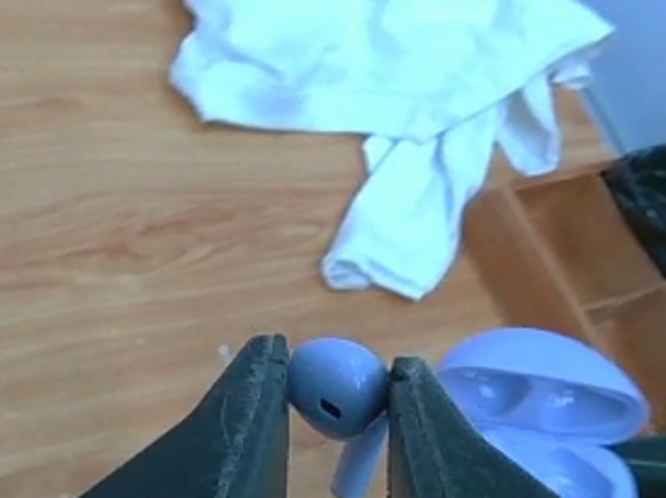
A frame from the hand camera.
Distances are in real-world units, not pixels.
Find the distance between the spot at pixel (x=640, y=134) and the spot at pixel (x=241, y=392). Roughly 740 mm.
What depth does the camera see the spot at pixel (x=241, y=392) at? Roughly 121 mm.
what depth is the spot at pixel (x=205, y=283) at Roughly 471 mm.
How far do you reckon the spot at pixel (x=266, y=224) is from the spot at pixel (x=314, y=180)? Roughly 51 mm.
What is the depth value of the spot at pixel (x=630, y=229)? Roughly 589 mm.
For the spot at pixel (x=266, y=224) and the spot at pixel (x=640, y=134), whose distance to the camera is larger? The spot at pixel (x=640, y=134).
what depth is the spot at pixel (x=312, y=183) at Roughly 542 mm.
